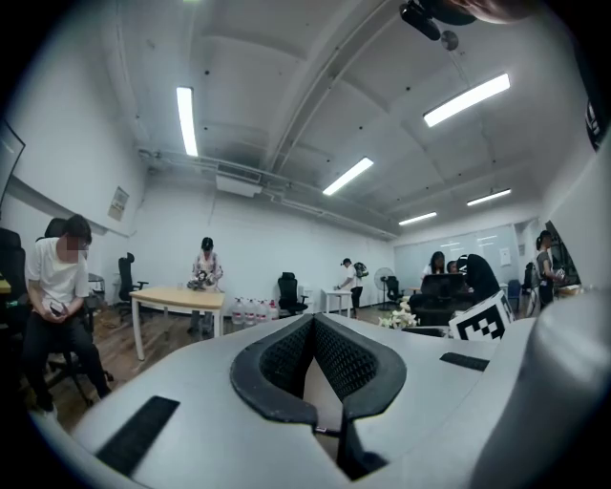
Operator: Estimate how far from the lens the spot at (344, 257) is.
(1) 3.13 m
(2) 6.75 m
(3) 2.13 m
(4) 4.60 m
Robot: (4)
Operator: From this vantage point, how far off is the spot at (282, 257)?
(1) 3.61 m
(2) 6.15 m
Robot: (1)
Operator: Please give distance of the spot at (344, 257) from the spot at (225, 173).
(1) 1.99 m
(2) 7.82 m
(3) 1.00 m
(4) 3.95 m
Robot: (4)
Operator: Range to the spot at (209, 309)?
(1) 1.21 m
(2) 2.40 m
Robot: (1)
